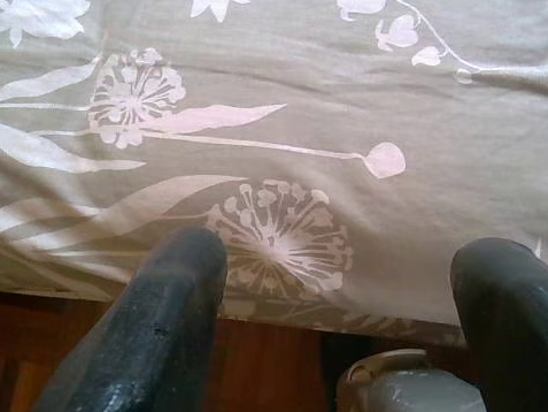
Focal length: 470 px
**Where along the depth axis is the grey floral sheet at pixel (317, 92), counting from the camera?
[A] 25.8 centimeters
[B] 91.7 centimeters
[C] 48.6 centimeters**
A

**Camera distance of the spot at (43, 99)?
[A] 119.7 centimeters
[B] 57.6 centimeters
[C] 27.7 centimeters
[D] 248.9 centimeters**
C

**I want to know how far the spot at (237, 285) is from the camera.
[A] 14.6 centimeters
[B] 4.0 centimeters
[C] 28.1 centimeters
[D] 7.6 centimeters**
C

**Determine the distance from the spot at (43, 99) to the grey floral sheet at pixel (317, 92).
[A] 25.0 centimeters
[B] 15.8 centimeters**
B

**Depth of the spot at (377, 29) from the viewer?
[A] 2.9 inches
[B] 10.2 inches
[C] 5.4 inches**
B

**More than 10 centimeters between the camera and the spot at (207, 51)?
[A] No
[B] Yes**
B

